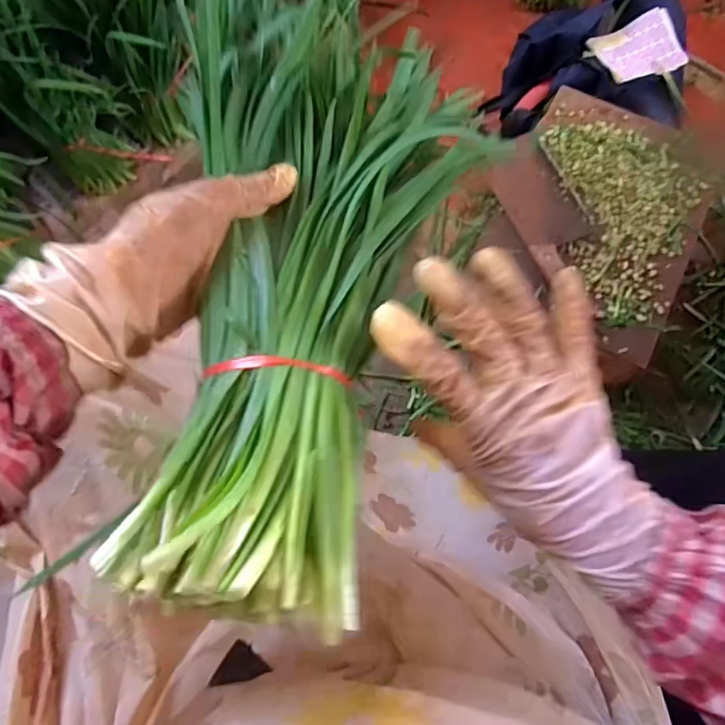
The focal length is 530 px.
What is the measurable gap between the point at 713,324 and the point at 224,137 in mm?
788

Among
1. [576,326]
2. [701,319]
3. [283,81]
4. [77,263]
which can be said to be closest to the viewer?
[77,263]

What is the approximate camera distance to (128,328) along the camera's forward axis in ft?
0.857

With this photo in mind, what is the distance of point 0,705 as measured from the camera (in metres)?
0.350

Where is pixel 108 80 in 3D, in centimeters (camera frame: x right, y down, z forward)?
(-39.1, -44.1, 80.7)

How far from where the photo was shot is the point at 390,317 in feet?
0.775

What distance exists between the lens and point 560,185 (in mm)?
710

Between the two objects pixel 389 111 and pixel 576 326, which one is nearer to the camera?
pixel 576 326

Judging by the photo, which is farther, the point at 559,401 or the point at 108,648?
the point at 108,648

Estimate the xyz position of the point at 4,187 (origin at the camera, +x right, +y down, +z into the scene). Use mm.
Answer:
(-628, -314, 948)

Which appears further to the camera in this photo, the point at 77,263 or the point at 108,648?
the point at 108,648

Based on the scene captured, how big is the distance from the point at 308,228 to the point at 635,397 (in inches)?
25.74

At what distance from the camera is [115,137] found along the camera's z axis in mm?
924

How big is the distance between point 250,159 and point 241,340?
4.65 inches

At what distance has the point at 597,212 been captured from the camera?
2.312 ft

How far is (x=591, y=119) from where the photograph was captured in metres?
0.736

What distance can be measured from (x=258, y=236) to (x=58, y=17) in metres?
0.679

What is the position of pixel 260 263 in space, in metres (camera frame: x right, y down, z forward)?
(-0.051, -0.052, 0.267)

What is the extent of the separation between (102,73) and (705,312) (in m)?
0.990

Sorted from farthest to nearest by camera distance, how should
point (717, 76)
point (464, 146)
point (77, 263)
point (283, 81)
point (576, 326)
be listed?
point (717, 76), point (464, 146), point (283, 81), point (576, 326), point (77, 263)

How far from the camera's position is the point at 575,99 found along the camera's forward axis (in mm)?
754

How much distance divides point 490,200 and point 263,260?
0.541m

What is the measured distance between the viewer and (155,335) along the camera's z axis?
10.79 inches
